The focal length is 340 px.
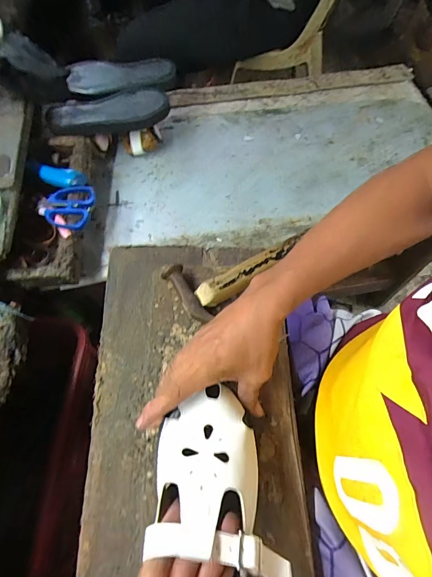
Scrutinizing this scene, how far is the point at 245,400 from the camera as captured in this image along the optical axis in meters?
0.389

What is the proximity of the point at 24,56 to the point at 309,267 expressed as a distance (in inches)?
22.47

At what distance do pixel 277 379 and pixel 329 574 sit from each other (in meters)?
0.210

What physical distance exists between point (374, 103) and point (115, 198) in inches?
27.00

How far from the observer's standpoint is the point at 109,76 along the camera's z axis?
720 mm

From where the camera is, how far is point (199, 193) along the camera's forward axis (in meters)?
0.728

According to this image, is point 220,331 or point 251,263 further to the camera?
point 251,263

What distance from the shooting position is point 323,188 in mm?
729

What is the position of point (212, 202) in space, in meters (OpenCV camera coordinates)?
(-0.007, -0.179, 0.717)

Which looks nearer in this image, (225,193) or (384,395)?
(384,395)

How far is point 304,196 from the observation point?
72.3 cm

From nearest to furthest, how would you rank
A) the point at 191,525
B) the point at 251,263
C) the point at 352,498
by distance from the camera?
1. the point at 191,525
2. the point at 352,498
3. the point at 251,263

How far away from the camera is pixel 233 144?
784 mm

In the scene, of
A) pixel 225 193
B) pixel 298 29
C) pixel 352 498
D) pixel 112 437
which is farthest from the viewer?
pixel 298 29

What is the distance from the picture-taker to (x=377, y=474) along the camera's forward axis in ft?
0.966

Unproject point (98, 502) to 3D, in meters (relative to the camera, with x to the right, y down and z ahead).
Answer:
(-0.127, 0.231, 0.371)

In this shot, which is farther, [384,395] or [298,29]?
[298,29]

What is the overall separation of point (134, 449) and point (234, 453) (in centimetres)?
12.7

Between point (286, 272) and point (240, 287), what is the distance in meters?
0.103

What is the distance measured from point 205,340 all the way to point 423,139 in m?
0.800

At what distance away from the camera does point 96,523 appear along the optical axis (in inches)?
14.29

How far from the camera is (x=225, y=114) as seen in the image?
830mm

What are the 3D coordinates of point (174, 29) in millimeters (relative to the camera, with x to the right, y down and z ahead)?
(-122, -753, 1003)
